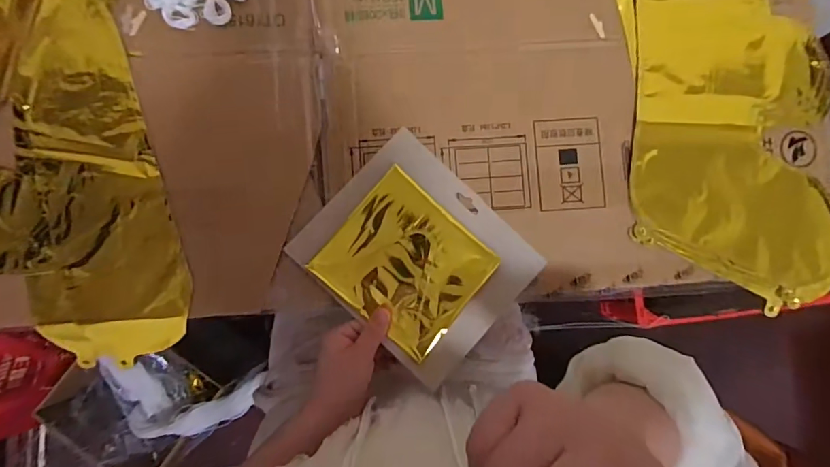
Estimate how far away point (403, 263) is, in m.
0.430
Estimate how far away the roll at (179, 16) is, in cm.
44.2
